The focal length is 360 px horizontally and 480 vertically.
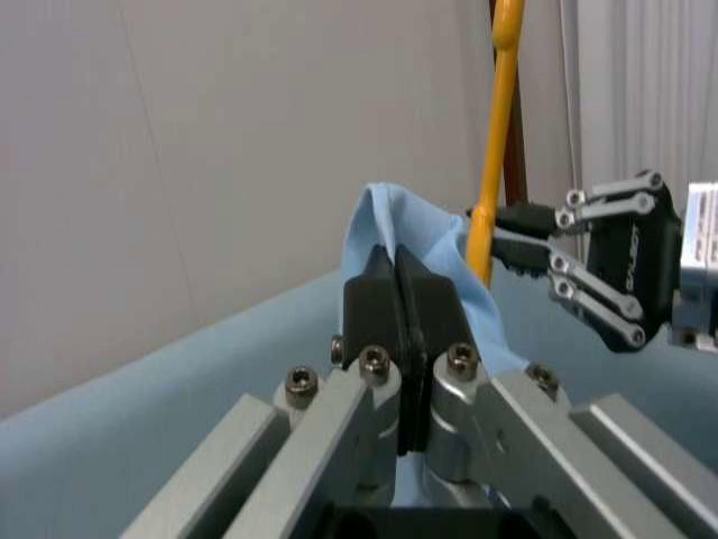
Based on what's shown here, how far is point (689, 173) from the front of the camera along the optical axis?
90.9 centimetres

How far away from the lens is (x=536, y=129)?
1054 mm

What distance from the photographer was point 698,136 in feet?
2.855

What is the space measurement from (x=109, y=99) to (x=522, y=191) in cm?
98.0

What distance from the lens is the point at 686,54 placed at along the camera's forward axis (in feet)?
2.727

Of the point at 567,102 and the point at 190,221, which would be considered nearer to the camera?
the point at 190,221

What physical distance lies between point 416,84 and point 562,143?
0.551 meters

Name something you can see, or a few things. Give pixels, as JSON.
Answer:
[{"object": "pinched cloth", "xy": [408, 241]}]

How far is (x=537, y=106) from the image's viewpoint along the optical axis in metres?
1.044

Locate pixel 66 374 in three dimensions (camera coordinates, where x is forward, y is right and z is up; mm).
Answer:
(610, -490, -131)

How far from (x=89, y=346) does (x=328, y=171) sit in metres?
0.506

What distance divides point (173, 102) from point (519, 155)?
0.855 metres

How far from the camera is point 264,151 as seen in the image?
0.729 meters

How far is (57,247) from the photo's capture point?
0.585 metres

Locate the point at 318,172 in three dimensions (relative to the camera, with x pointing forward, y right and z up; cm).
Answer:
(78.3, -8.2, 16.0)

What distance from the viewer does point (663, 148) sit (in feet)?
3.066

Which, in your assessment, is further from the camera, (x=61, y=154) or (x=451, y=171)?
(x=451, y=171)
